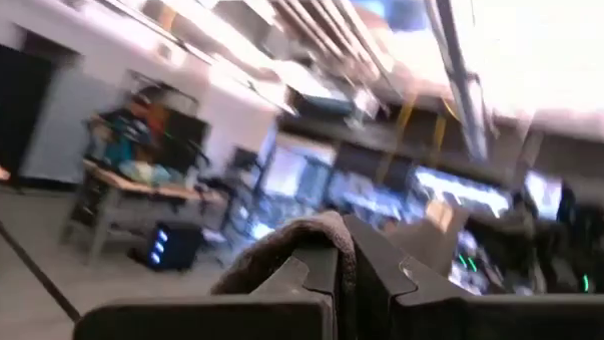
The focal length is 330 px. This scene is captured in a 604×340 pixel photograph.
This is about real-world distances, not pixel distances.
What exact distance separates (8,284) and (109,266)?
0.710 metres

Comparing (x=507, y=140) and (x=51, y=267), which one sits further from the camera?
(x=507, y=140)

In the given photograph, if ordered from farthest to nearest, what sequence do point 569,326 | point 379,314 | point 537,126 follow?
1. point 537,126
2. point 379,314
3. point 569,326

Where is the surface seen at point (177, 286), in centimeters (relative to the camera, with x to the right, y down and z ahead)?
(-111.8, 104.8, 292.2)

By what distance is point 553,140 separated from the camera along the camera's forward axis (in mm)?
3535

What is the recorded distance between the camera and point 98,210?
10.107ft

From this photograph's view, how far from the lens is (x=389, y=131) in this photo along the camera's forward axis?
4211 millimetres

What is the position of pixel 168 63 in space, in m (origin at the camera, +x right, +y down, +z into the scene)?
(-1.611, -1.284, 3.966)

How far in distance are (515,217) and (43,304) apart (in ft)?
9.065

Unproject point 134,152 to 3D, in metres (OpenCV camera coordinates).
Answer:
(-1.635, -0.165, 3.202)

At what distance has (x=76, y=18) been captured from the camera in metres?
3.409

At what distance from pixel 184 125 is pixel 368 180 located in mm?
2264

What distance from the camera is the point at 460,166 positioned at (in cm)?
382.5

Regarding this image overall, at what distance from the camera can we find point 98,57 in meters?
3.585

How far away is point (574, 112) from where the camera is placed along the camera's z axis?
3.336 meters

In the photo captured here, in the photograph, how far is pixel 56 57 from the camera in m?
3.387

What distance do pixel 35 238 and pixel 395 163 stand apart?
3.811 metres

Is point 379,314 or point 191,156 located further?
point 191,156

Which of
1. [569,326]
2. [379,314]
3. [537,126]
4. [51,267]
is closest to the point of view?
[569,326]

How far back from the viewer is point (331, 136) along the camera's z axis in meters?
4.436

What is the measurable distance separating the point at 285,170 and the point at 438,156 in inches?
77.54

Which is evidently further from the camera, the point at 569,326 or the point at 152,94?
the point at 152,94

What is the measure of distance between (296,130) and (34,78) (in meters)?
2.932
